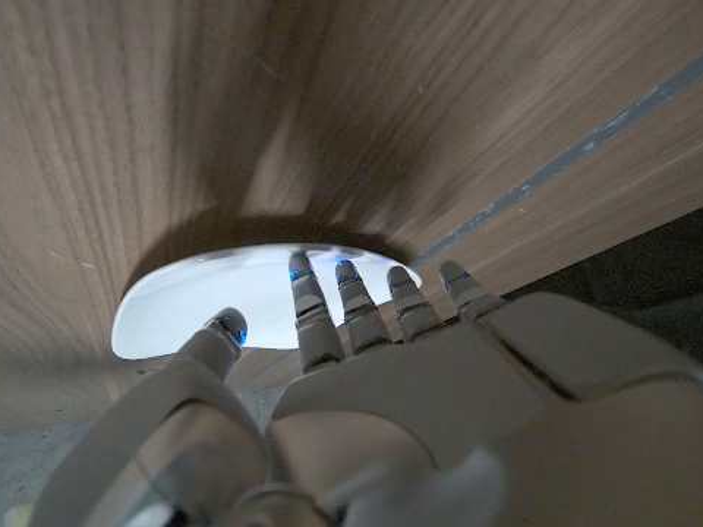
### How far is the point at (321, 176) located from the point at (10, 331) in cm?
26.6

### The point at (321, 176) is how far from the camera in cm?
16.1

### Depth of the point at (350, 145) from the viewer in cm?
14.8

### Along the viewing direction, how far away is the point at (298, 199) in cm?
17.3

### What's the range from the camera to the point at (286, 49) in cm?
10.3

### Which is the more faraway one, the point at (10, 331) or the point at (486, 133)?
point at (10, 331)

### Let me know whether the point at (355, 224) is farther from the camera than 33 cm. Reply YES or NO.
NO

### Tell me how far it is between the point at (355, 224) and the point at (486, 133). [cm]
8.6

